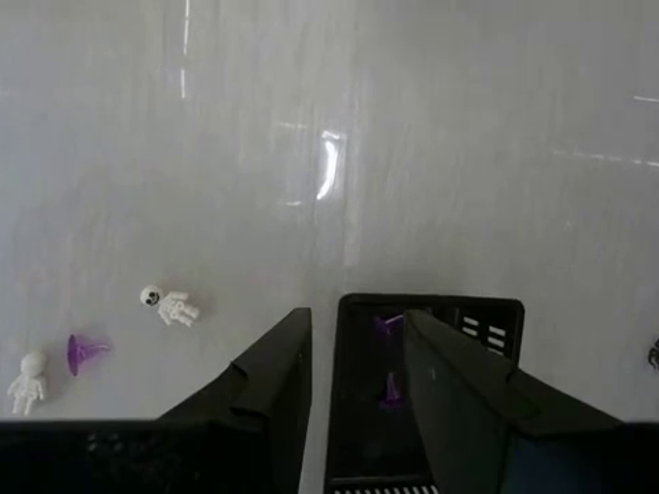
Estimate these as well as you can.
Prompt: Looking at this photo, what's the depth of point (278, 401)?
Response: Approx. 6.3 centimetres.

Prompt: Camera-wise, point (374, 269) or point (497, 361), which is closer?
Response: Point (497, 361).

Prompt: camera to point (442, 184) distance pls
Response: Approx. 30.0 centimetres.

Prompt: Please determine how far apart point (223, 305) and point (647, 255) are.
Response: Approx. 31.7 centimetres.

